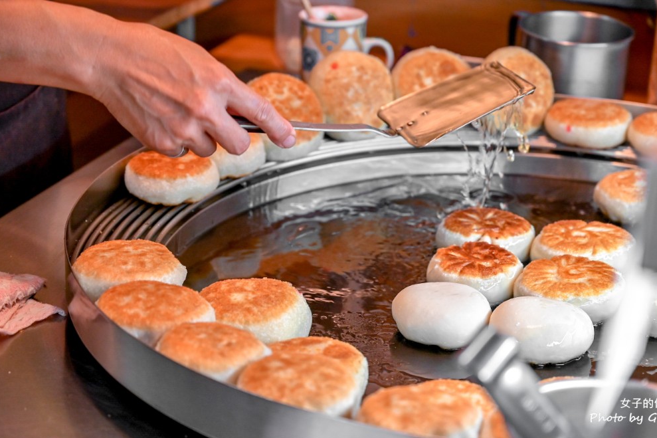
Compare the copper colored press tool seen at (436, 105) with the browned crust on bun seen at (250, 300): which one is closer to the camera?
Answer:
The browned crust on bun is closest.
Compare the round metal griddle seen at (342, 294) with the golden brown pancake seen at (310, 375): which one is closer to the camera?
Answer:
The golden brown pancake is closest.
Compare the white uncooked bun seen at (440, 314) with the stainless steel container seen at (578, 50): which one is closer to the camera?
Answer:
The white uncooked bun is closest.
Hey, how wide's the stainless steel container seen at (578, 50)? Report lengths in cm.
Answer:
My estimate is 11 cm.
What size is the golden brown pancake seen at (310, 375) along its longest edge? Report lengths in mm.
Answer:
90 mm or so.
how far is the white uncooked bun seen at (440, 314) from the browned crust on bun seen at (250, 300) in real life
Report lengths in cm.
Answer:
I'd say 16 cm.
